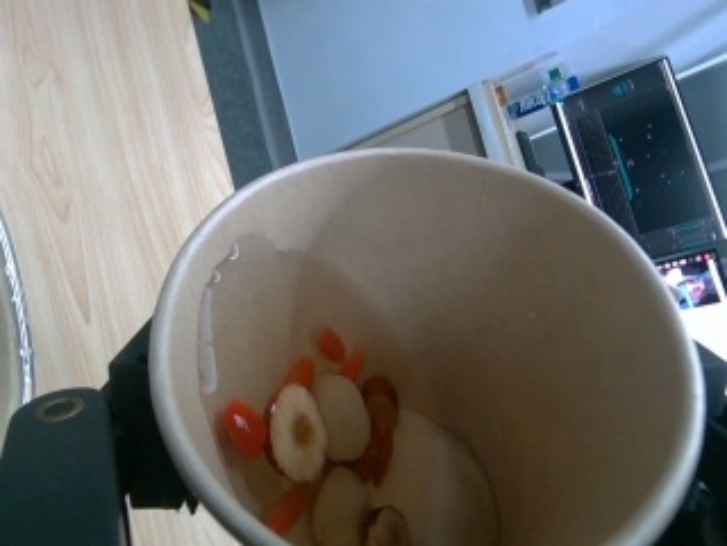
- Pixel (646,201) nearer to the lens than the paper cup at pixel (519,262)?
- no
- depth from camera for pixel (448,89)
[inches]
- 56.3 inches
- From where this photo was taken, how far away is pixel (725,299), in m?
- 1.498 metres
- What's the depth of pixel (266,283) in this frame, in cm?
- 9.6 centimetres
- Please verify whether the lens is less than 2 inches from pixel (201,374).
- no
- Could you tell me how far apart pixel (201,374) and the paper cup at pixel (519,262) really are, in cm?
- 6.4 centimetres
